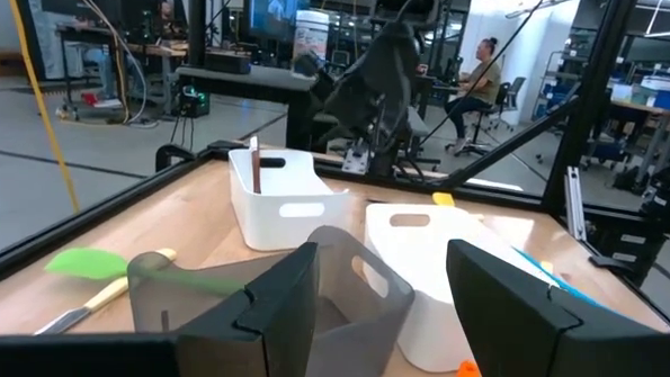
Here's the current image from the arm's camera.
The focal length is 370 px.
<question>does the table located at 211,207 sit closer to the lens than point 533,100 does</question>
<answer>yes</answer>
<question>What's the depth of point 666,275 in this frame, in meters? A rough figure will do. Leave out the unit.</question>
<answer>2.3</answer>
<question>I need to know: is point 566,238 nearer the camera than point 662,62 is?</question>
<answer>yes</answer>
